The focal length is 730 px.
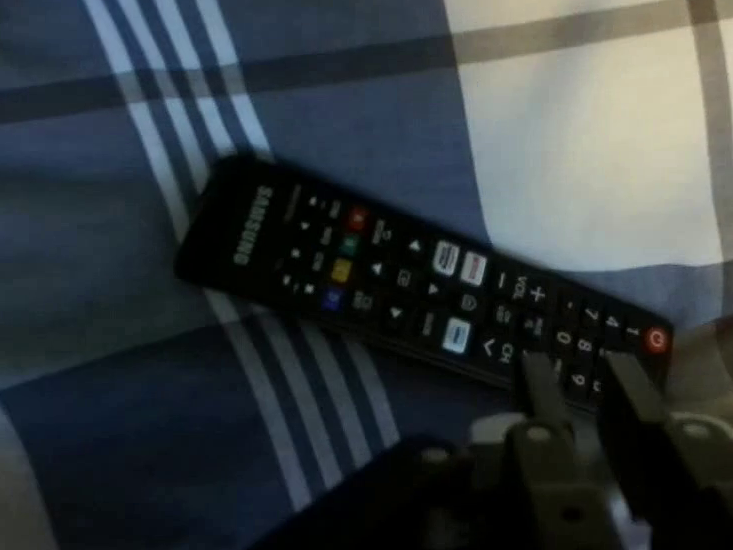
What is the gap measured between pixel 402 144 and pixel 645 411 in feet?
0.378

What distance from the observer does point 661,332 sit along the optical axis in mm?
236

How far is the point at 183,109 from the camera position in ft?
0.706

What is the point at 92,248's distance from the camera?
22.0 centimetres

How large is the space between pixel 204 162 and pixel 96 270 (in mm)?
44

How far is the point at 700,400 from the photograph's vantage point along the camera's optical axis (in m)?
0.244

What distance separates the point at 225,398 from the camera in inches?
8.58

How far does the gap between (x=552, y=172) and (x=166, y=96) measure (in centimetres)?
11.4

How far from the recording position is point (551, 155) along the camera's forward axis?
22.1 cm

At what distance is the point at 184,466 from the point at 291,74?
115 millimetres

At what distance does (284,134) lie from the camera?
0.707ft

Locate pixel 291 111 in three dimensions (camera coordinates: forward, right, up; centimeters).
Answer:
(21.4, -2.1, 4.6)

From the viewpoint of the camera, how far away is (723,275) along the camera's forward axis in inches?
9.13

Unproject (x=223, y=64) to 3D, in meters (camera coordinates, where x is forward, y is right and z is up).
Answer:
(0.210, -0.039, 0.058)

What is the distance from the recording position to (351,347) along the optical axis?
8.79 inches

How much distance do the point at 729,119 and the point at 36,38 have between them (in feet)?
0.663

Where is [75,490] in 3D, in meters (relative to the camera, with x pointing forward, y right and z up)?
(0.210, -0.079, -0.059)

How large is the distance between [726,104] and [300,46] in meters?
0.132
